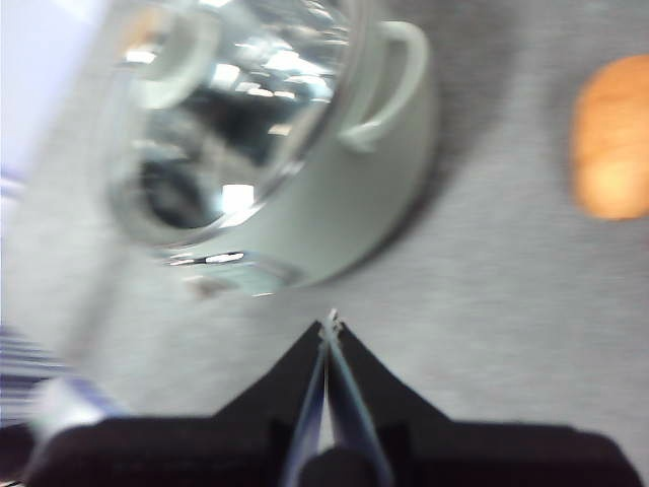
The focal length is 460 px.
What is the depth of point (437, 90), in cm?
38.1
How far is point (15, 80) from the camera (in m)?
0.809
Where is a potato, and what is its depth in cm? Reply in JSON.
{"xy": [611, 137], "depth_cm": 24.5}
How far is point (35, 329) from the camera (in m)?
0.649
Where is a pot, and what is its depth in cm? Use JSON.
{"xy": [345, 193], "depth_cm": 28.9}
